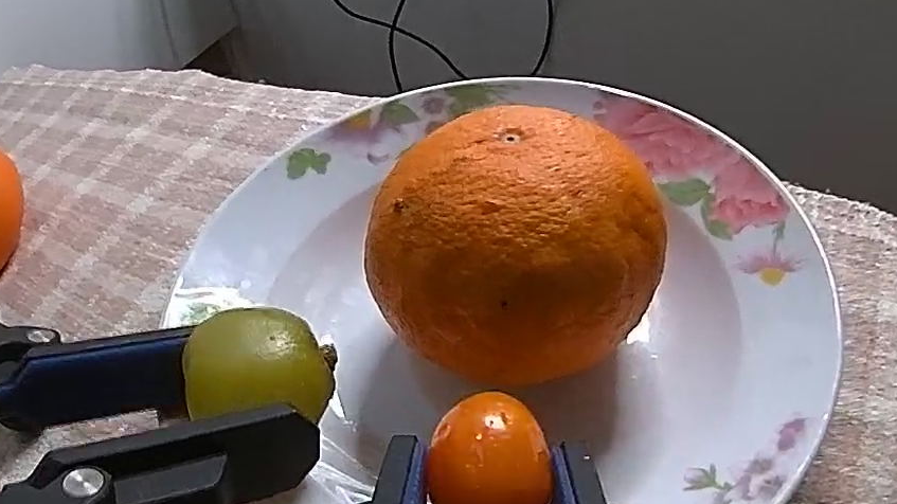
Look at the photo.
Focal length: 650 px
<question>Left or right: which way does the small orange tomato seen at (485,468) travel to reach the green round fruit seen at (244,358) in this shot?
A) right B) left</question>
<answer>B</answer>
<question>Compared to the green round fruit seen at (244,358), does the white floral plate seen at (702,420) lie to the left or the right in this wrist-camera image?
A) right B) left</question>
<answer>A</answer>
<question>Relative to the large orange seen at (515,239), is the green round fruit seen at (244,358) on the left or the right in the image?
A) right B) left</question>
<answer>B</answer>
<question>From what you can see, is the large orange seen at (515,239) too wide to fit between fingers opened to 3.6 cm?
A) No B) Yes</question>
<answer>B</answer>
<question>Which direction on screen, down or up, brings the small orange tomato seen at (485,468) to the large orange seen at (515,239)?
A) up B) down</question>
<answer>A</answer>
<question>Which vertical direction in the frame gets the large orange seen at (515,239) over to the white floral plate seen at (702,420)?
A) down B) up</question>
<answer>A</answer>
